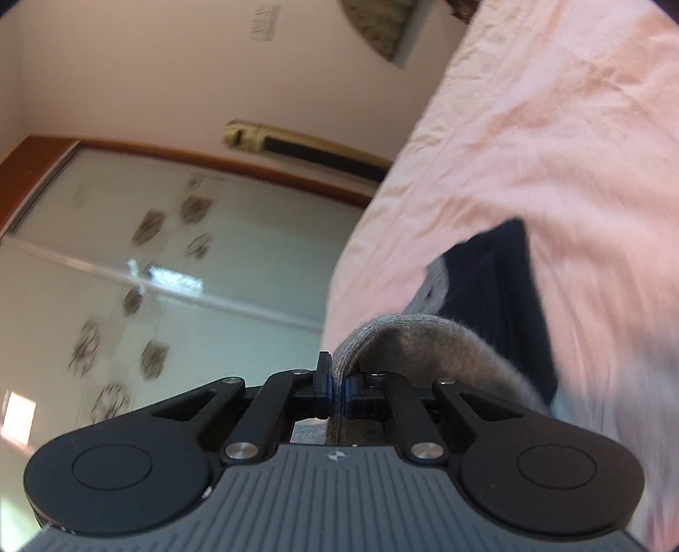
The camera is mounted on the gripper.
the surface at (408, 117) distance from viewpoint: 121.5 cm.
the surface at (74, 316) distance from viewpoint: 87.7 cm.
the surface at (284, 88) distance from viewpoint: 116.0 cm.
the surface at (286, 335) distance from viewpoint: 112.5 cm.
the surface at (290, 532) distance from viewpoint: 3.7 cm.
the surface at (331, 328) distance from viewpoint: 77.4 cm.
